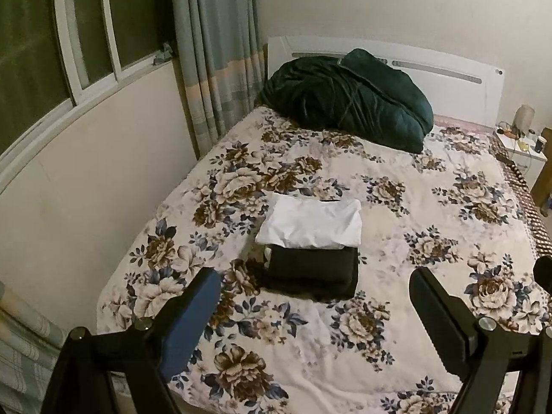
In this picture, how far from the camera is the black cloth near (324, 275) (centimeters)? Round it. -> about 69 centimeters
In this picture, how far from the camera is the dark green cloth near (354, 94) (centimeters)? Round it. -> about 138 centimeters
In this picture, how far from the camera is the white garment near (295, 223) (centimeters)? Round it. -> about 80 centimeters
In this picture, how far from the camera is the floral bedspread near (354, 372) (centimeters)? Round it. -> about 52 centimeters
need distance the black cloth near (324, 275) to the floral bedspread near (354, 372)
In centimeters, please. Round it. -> about 28 centimeters
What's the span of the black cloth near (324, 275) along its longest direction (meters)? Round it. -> about 0.26 meters
